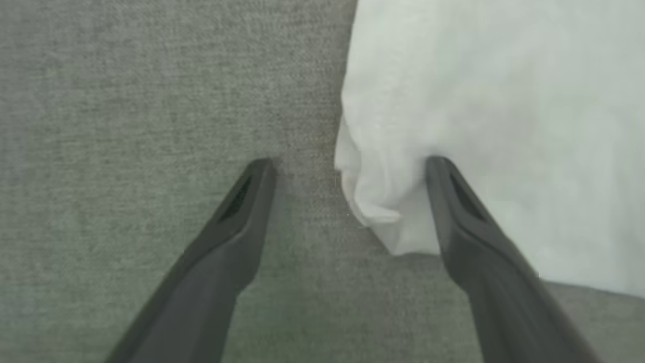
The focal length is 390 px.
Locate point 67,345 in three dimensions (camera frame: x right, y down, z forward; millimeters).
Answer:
(-69, 44, 109)

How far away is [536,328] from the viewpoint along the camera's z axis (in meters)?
0.062

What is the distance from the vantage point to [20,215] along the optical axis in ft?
0.337

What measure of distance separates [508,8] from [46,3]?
0.116 meters

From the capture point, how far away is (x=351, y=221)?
0.099 m

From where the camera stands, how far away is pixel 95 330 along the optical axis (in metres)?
0.107

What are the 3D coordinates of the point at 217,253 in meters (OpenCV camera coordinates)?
(-0.020, 0.013, 0.076)

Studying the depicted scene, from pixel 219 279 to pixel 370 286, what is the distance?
0.141ft

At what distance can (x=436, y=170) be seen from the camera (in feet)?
0.301

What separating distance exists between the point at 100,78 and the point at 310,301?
0.255 ft

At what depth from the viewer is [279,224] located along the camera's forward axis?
0.327ft

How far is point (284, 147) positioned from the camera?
9.6cm

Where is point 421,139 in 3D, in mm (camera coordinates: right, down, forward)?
(25, -11, 95)

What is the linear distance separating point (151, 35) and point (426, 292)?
9.5 cm

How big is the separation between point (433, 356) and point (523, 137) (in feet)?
0.203

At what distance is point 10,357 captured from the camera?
4.35 inches

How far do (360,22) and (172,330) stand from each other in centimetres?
7.5

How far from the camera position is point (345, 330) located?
0.105 meters
